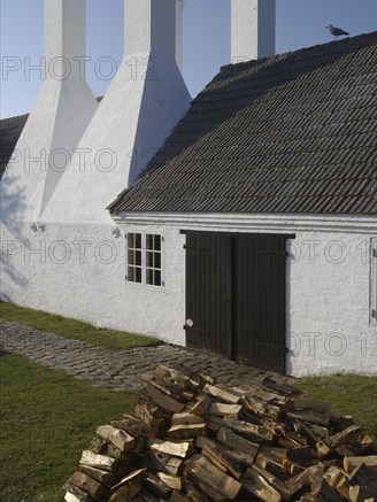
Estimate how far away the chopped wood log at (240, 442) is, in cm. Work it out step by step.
Endpoints: (216, 434), (257, 455)
Real size ≈ 39.7 cm
Apparent size = √((257 − 216)² + (455 − 434)²) = 46 px
Focal length ≈ 590 px
Distance from the camera = focal length × real size / apparent size = 590 × 39.7 / 46 = 509.2 cm
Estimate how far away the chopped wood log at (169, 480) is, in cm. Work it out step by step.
Endpoints: (157, 476), (181, 482)
Real size ≈ 21.3 cm
Apparent size = √((181 − 157)² + (482 − 476)²) = 25 px
Distance from the camera = focal length × real size / apparent size = 590 × 21.3 / 25 = 502.7 cm
